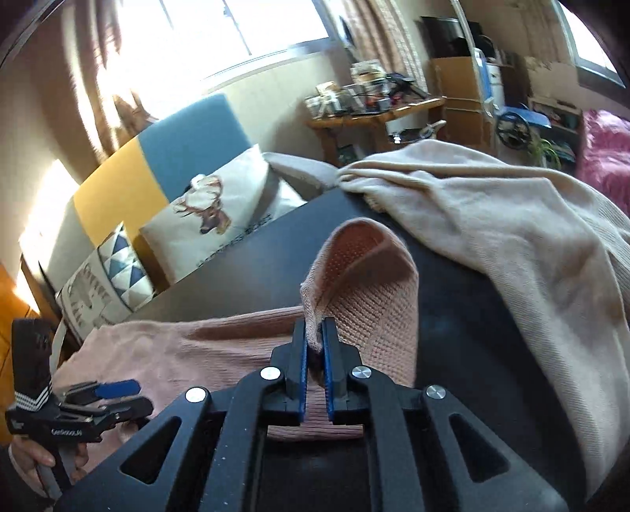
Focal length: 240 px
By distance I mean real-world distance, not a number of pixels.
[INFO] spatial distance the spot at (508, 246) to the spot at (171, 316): 18 in
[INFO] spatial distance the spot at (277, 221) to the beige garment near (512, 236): 14 in
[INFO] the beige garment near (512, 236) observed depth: 7 in
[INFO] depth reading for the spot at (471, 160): 11 in
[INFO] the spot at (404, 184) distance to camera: 12 in
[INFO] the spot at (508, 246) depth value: 7 in
